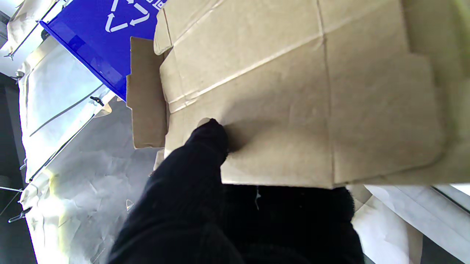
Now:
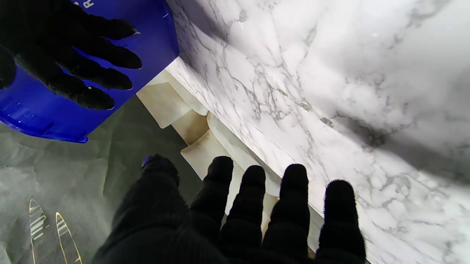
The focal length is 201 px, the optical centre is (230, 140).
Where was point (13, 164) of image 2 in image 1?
[110, 172]
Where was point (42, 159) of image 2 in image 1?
[130, 165]
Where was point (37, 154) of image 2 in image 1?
[126, 162]
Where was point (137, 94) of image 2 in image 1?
hidden
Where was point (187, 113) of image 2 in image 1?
hidden
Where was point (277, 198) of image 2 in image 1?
hidden
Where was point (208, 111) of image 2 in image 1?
hidden
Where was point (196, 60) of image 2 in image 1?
hidden
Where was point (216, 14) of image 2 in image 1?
out of view
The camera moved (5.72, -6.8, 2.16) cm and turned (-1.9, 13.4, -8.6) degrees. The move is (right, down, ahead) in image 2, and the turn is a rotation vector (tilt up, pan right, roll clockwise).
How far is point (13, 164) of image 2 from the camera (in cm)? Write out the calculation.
In image 1: (110, 172)
Lens distortion: too large to triangulate
Depth ≈ 74.9 cm
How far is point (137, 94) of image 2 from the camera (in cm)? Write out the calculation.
In image 1: hidden, so can't triangulate
Depth ≈ 87.3 cm
